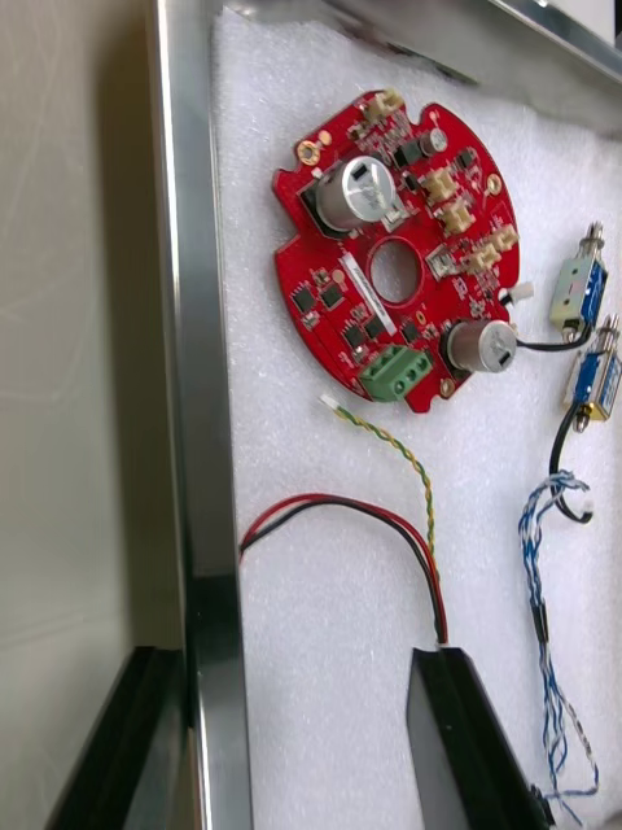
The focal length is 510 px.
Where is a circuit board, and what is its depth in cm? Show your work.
Position in the image: (460, 226)
Endpoints: (312, 132), (454, 326)
Apparent size = sqrt((454 - 312)**2 + (326 - 132)**2) = 240 px
True size ~ 7.5 cm
Distance from the camera = focal length * true size / apparent size = 510 * 7.5 / 240 = 15.9 cm
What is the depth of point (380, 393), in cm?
15.4
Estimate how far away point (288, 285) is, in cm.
14.2
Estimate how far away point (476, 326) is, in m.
0.163
